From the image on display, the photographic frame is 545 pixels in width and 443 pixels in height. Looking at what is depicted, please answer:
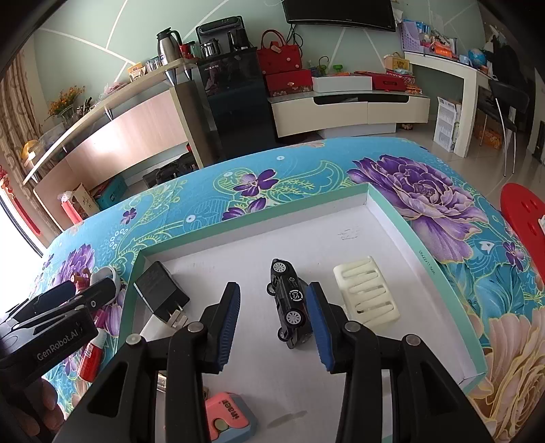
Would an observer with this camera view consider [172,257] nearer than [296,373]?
No

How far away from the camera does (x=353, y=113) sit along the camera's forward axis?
1125mm

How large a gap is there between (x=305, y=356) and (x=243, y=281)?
9.3cm

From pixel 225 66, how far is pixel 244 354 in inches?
46.88

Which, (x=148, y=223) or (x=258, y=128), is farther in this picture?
(x=258, y=128)

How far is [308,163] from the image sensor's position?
1.024 feet

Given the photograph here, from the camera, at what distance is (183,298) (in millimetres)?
186

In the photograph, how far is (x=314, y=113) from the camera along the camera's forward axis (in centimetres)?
110.7

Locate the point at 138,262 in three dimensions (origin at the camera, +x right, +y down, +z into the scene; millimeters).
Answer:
(-162, 34, 215)

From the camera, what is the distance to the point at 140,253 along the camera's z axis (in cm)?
22.1

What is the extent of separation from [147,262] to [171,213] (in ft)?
0.320

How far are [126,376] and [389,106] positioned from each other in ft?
5.485

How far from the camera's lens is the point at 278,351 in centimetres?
14.7

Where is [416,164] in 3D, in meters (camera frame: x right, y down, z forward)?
(0.242, -0.117, 0.272)

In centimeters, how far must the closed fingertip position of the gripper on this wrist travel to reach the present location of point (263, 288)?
6.3

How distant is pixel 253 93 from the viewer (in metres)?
0.954

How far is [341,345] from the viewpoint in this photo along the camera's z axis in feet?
0.227

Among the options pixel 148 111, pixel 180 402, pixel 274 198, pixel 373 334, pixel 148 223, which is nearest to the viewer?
pixel 180 402

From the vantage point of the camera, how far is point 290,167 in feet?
1.033

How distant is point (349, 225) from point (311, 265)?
0.220 feet

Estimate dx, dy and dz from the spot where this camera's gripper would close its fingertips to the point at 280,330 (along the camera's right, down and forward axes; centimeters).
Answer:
(0.6, 3.9, 2.4)

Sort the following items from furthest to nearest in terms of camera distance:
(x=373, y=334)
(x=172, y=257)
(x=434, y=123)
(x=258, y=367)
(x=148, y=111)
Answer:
(x=434, y=123), (x=148, y=111), (x=172, y=257), (x=258, y=367), (x=373, y=334)

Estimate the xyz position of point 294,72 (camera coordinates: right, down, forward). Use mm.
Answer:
(148, -1040, 1043)

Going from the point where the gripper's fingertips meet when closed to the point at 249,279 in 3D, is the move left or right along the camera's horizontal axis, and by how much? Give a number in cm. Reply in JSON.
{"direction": "left", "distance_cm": 2.3}

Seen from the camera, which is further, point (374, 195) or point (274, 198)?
point (274, 198)

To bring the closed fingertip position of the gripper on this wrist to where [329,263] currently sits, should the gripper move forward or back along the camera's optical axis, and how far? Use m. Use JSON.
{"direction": "forward", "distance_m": 0.064}

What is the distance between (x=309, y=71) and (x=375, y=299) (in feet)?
4.768
